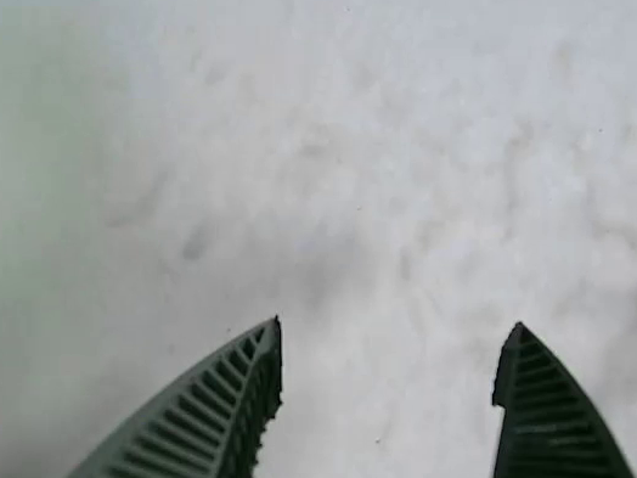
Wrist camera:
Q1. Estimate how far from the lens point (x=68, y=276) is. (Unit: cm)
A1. Roughly 16.3 centimeters.

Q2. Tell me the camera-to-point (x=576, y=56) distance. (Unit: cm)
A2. 17.3 centimeters.

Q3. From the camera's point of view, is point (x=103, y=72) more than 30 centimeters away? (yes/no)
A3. No.

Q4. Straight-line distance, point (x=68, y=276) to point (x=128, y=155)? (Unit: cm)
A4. It's about 4.1 centimeters.

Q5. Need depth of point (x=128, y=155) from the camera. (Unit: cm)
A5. About 17.0 centimeters from the camera.

